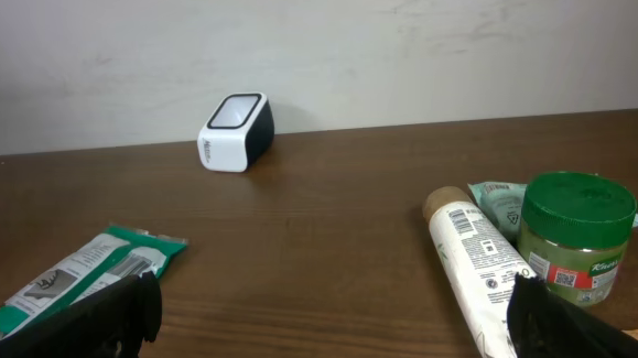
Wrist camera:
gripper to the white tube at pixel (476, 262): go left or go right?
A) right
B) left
A
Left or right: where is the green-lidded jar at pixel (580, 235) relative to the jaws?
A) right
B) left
A
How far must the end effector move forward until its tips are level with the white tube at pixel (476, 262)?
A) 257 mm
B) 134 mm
B
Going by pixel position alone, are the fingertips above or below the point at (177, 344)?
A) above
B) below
A
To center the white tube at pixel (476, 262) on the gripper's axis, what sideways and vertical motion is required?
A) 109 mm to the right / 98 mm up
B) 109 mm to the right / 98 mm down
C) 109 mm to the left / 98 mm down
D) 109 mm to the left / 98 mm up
B
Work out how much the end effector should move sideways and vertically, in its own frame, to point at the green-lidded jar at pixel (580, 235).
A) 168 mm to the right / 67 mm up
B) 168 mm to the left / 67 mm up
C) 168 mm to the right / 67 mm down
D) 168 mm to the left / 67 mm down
C
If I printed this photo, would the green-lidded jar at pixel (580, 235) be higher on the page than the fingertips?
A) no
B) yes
B
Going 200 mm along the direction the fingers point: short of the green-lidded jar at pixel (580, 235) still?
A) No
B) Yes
A
